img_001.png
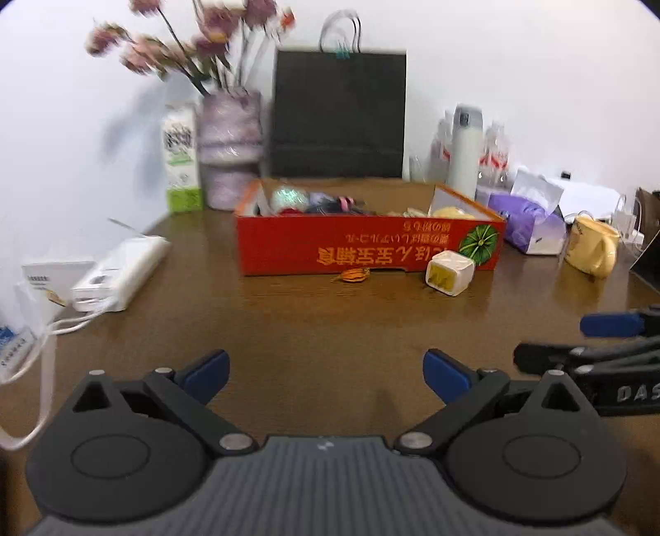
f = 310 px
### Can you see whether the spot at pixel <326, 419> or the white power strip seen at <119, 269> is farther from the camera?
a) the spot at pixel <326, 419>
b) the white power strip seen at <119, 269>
b) the white power strip seen at <119, 269>

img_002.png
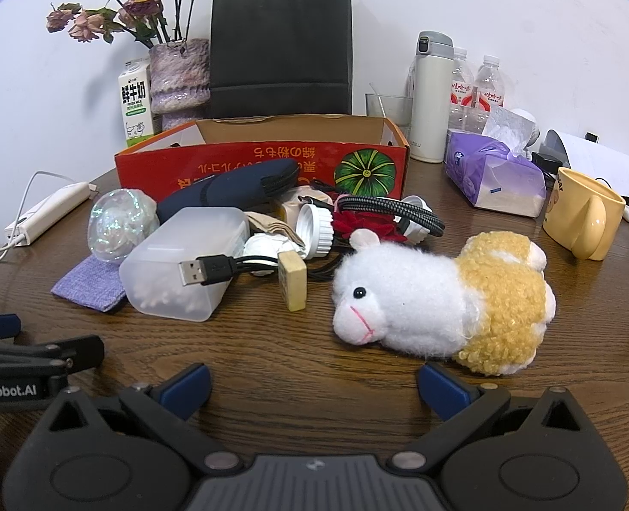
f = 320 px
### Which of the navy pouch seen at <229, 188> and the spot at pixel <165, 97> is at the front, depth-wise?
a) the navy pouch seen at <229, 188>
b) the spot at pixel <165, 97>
a) the navy pouch seen at <229, 188>

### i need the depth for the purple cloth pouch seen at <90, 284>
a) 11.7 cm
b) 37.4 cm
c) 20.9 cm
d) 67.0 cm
c) 20.9 cm

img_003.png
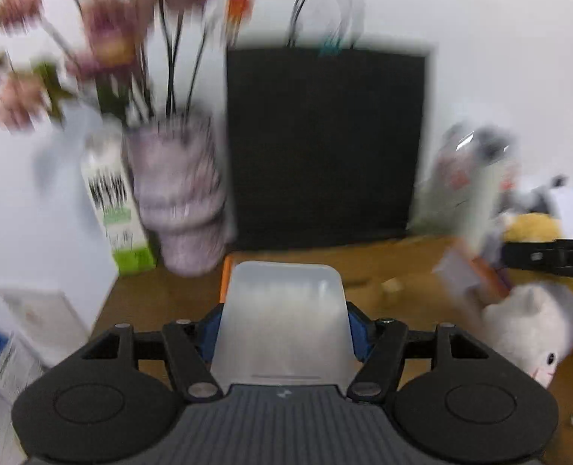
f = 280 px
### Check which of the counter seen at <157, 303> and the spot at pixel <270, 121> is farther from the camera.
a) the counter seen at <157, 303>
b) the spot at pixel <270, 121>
a) the counter seen at <157, 303>

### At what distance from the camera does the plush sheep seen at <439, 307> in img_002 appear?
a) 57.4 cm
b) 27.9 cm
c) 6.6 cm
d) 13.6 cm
d) 13.6 cm

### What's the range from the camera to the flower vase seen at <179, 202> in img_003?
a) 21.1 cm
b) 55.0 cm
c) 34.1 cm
c) 34.1 cm

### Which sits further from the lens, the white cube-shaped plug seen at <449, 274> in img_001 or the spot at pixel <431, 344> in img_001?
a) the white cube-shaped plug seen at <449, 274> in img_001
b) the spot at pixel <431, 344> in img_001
a) the white cube-shaped plug seen at <449, 274> in img_001

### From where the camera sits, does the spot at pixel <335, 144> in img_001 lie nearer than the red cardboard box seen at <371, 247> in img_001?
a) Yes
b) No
b) No

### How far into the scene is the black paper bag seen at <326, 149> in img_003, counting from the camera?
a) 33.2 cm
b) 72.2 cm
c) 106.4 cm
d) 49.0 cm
a) 33.2 cm

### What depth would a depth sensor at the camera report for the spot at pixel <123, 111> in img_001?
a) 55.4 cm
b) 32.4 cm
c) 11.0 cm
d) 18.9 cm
a) 55.4 cm

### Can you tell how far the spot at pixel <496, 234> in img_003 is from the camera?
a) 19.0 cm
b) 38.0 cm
b) 38.0 cm

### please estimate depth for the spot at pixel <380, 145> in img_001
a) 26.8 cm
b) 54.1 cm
b) 54.1 cm

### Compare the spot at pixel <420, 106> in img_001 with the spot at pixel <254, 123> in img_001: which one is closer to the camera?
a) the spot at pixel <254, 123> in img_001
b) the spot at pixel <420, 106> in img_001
a) the spot at pixel <254, 123> in img_001

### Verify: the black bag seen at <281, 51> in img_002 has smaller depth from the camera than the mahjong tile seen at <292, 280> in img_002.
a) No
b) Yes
a) No

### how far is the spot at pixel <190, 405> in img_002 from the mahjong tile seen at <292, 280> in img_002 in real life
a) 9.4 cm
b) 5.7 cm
a) 9.4 cm

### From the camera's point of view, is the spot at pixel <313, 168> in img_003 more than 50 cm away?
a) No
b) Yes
a) No

